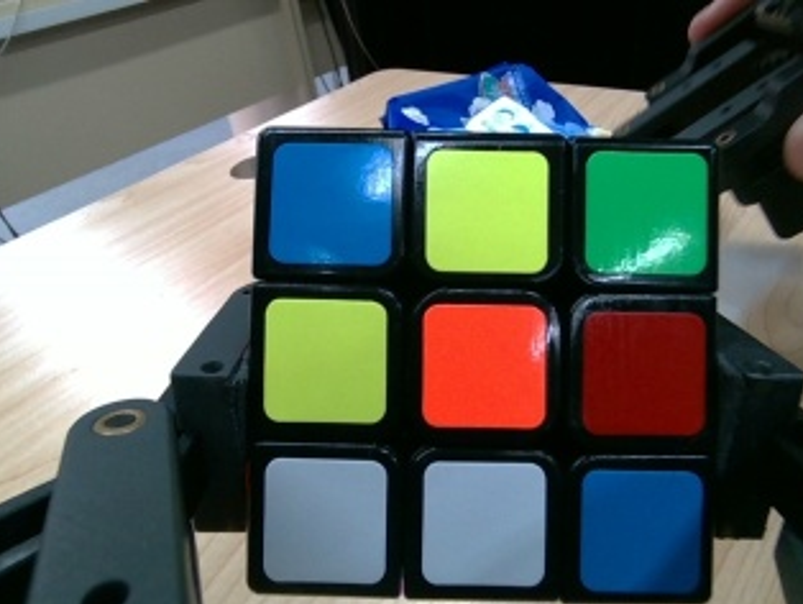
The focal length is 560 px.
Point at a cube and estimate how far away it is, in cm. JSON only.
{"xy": [484, 367], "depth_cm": 7.0}
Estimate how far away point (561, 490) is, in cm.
6.9
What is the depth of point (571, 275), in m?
0.070
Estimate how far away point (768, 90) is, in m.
0.148
